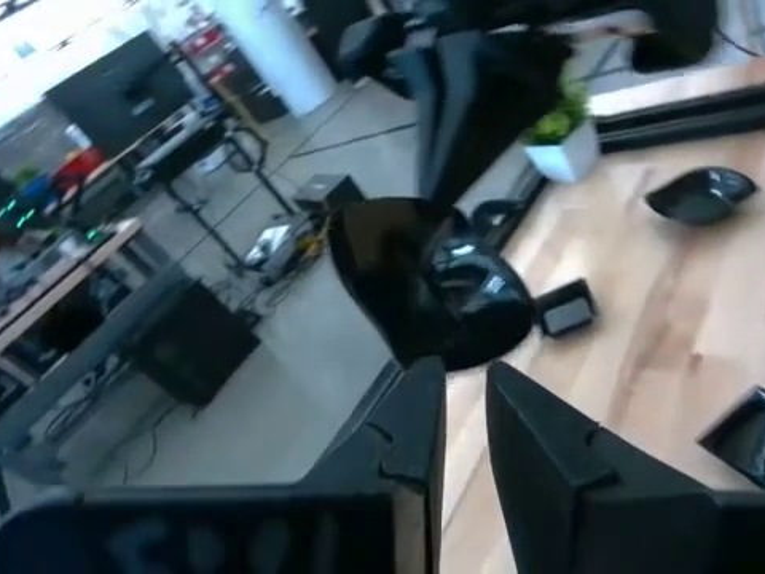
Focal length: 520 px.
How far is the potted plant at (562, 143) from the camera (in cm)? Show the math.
Physical span ~ 9.8 cm
Opposite edges: (541, 173), (587, 112)
Span in the image = sqrt((587 - 541)**2 + (173 - 112)**2) = 76 px
Distance from the camera = focal length * physical span / span in the image = 520 * 9.8 / 76 = 67.1 cm
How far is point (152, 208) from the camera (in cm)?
355.0
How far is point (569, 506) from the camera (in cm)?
6.1
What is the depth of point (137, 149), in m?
3.099
